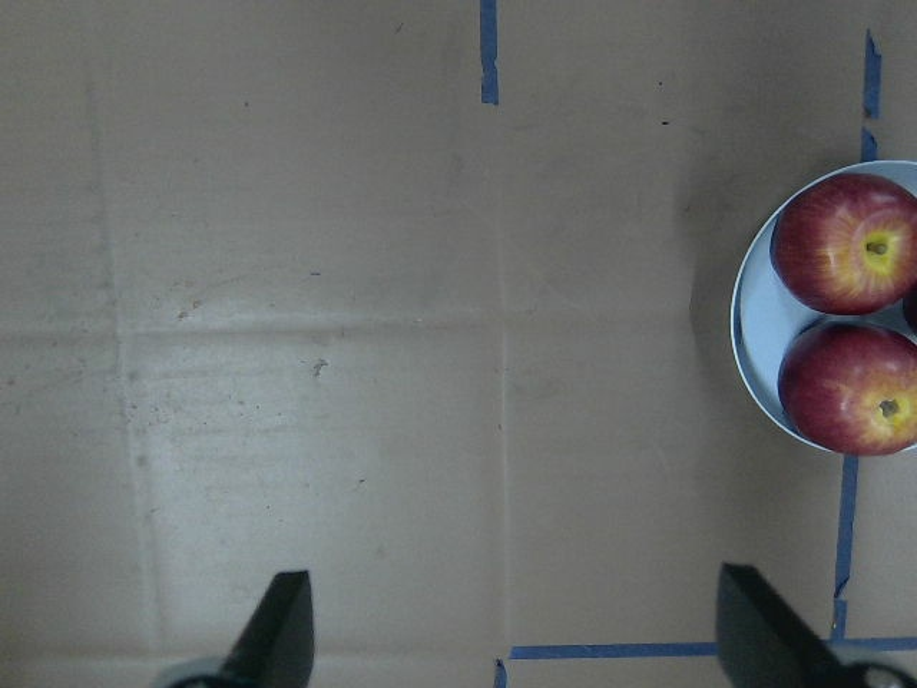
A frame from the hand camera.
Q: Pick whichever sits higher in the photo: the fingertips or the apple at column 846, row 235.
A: The apple at column 846, row 235.
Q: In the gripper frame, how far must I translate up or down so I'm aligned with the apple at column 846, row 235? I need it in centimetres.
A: Up by 9.6 centimeters.
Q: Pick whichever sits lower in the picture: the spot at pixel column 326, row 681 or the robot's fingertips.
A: The spot at pixel column 326, row 681.
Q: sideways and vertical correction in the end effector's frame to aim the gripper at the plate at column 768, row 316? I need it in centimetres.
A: Right by 17.7 centimeters; up by 5.0 centimeters.
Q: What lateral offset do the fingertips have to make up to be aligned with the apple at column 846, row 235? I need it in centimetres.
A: Right by 18.8 centimeters.
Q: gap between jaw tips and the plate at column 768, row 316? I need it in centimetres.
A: 32.0 centimeters.
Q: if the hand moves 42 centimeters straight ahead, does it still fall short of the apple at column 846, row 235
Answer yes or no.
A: No.
